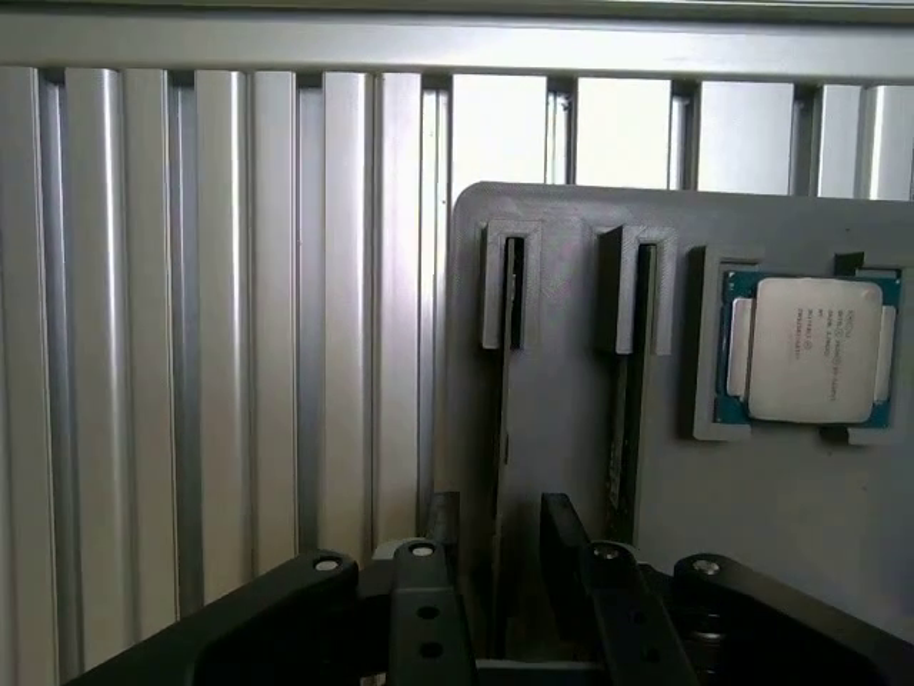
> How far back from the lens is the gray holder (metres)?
0.172
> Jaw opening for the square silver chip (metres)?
0.038
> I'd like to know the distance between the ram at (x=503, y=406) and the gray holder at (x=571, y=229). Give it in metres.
0.061
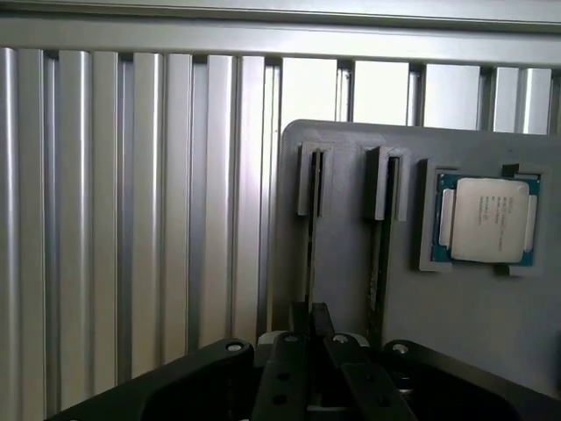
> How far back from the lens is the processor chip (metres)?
0.172
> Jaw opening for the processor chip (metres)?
0.051
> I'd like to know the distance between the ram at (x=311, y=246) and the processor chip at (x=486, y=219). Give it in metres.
0.089
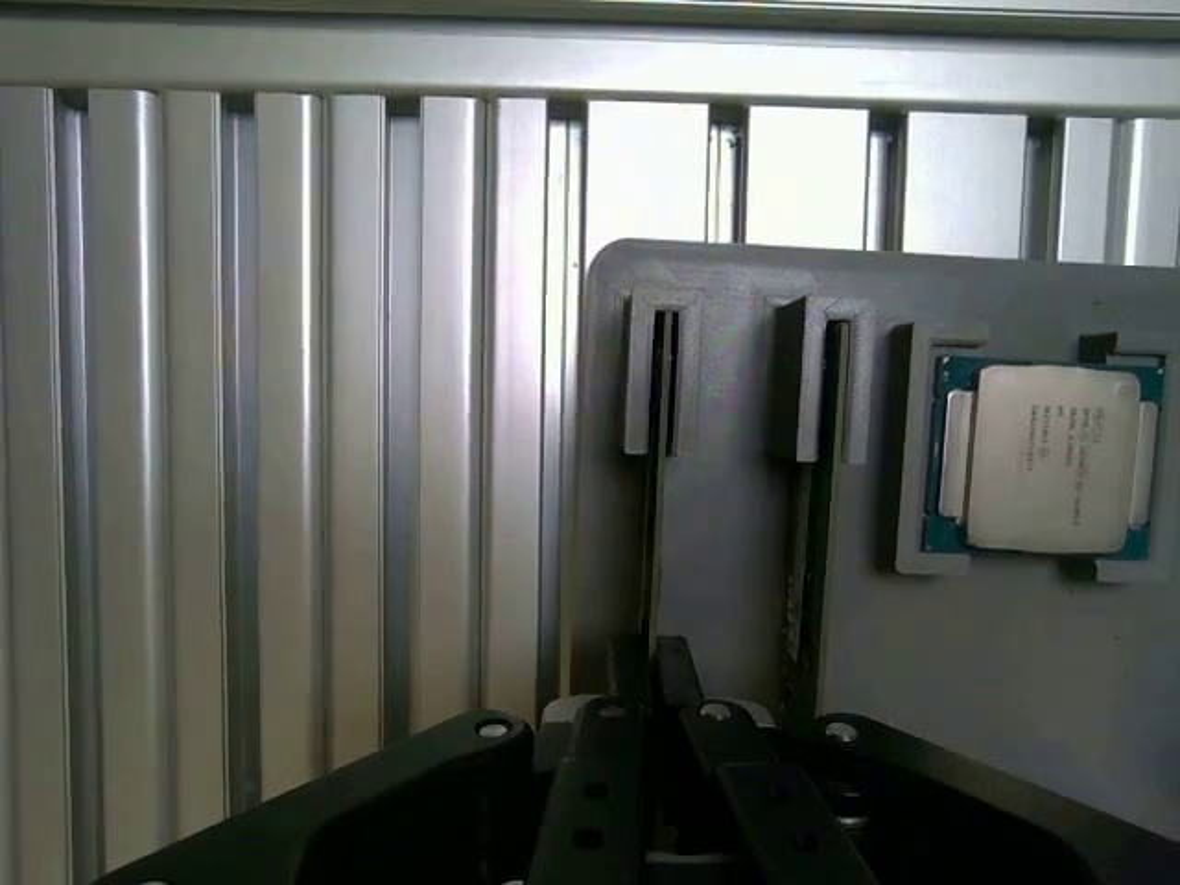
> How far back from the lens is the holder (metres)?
0.176
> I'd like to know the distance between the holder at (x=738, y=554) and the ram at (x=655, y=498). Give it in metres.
0.026
